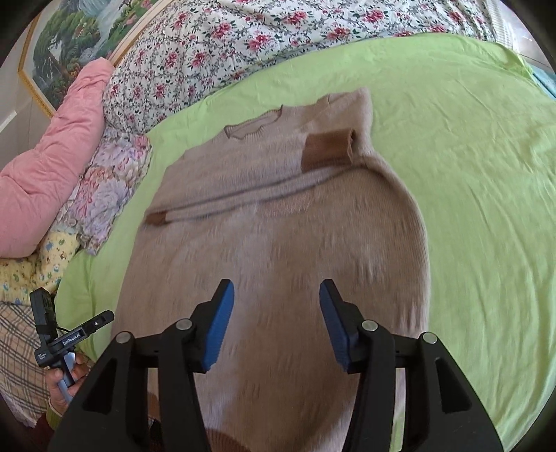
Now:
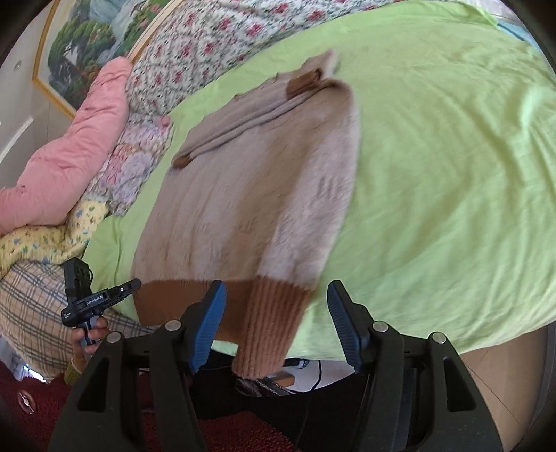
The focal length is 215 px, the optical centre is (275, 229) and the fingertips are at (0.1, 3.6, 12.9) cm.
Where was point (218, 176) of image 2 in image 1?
[205, 274]
